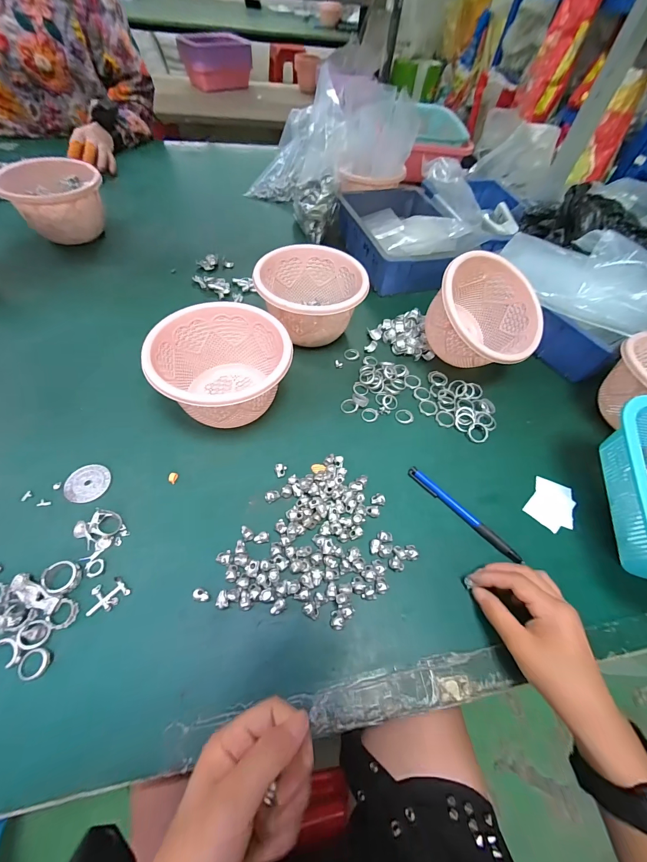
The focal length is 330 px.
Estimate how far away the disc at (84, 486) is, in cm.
34.9
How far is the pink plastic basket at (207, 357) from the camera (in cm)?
39.3
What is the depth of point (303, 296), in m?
0.43
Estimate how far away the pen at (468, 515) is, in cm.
35.6
